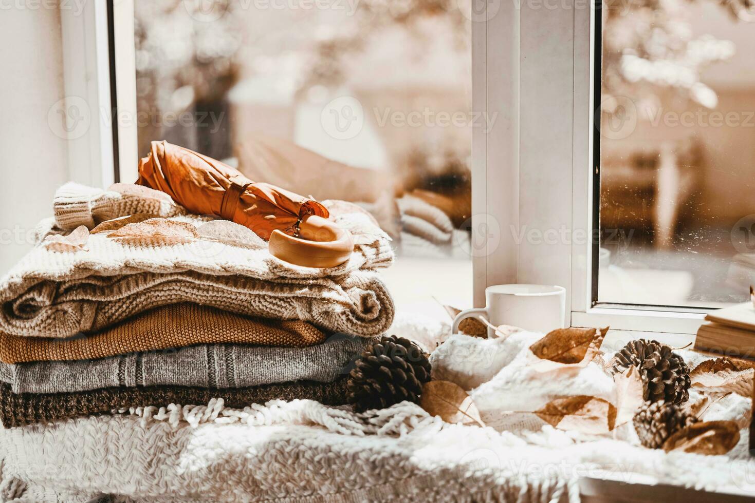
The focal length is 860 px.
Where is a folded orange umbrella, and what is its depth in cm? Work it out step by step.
Position in the image: (247, 204)
Edges: (143, 157), (349, 254)
Span in pixels = sqrt((349 - 143)^2 + (254 - 157)^2) = 228 px
Actual span ≈ 24.7 cm
Depth = focal length * actual span / span in pixels = 860 * 24.7 / 228 = 93.2 cm
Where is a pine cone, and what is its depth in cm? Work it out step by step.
Position in the image: (387, 374)
Edges: (347, 400), (423, 353)
Span in pixels = sqrt((423 - 347)^2 + (400 - 353)^2) = 89 px
Actual span ≈ 8.2 cm
Depth = focal length * actual span / span in pixels = 860 * 8.2 / 89 = 79.2 cm
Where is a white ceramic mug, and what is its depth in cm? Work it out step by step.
Position in the image: (520, 307)
Edges: (457, 314), (566, 304)
Span in pixels = sqrt((566 - 457)^2 + (314 - 304)^2) = 109 px
Actual span ≈ 11.9 cm
Depth = focal length * actual span / span in pixels = 860 * 11.9 / 109 = 93.9 cm
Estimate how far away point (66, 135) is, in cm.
123.1
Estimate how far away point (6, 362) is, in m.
0.774
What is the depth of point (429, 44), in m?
1.077
